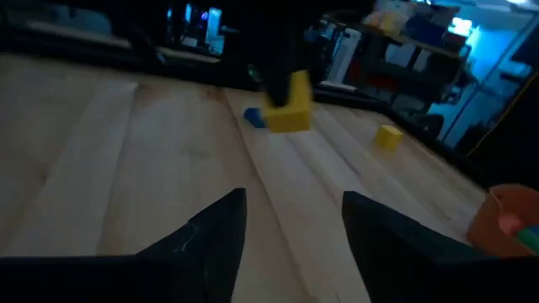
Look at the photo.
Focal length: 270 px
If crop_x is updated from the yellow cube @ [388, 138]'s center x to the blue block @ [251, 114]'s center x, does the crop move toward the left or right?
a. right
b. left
b
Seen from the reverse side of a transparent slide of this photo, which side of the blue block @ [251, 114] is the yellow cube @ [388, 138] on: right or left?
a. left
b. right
a
